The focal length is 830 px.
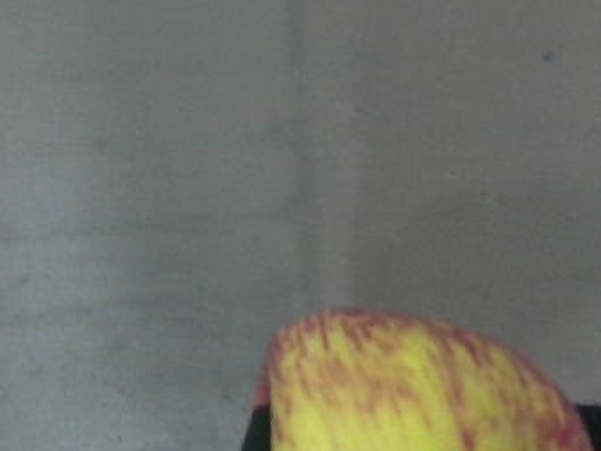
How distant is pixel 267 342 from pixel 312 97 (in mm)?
63

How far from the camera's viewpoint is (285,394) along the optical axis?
147mm

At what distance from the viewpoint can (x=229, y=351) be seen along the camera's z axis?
21.5cm

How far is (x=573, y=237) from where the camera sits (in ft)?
0.667

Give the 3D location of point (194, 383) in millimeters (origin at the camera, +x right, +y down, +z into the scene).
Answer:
(-27, 40, 217)

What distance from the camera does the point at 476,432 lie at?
13.2cm

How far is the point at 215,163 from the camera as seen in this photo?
0.681 ft

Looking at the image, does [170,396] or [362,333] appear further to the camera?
[170,396]

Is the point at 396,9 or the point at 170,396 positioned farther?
the point at 170,396

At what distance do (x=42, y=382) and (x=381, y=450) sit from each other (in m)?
0.120

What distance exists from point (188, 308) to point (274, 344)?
5.3 cm

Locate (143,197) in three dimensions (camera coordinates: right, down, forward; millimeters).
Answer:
(-39, -7, 211)

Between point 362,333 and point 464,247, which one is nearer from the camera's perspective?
point 362,333

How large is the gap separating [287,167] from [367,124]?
0.074ft

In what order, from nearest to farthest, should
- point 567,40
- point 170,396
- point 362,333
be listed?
point 362,333 → point 567,40 → point 170,396

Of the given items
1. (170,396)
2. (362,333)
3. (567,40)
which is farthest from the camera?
(170,396)

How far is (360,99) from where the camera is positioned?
202 millimetres

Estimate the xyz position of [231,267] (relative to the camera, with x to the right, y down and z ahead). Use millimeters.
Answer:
(-17, 10, 211)

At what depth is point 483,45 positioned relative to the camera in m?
0.198

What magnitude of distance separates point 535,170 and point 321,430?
0.097 m

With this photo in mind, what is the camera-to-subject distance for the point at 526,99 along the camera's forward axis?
199 mm

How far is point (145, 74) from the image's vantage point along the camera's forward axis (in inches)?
8.10
